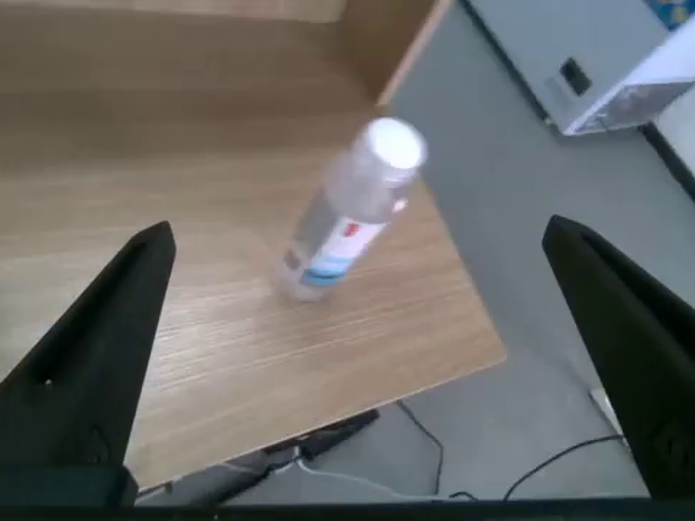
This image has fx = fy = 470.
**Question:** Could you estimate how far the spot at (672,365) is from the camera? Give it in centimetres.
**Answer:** Estimated at 8.5 centimetres.

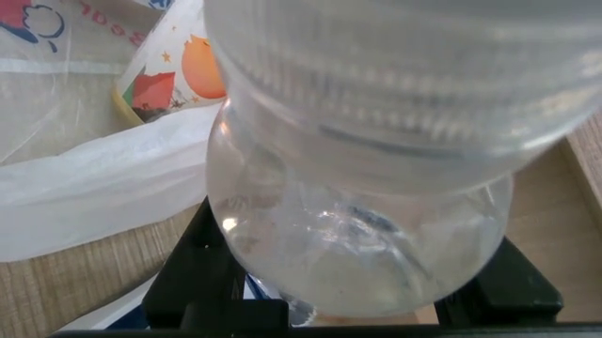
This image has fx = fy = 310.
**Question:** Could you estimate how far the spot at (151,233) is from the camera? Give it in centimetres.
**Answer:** Estimated at 21.9 centimetres.

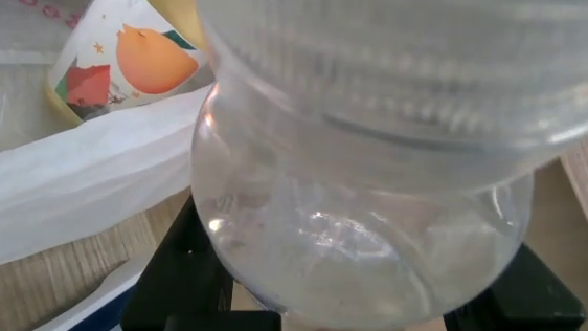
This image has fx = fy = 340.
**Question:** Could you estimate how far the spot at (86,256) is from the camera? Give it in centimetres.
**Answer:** Estimated at 21.3 centimetres.

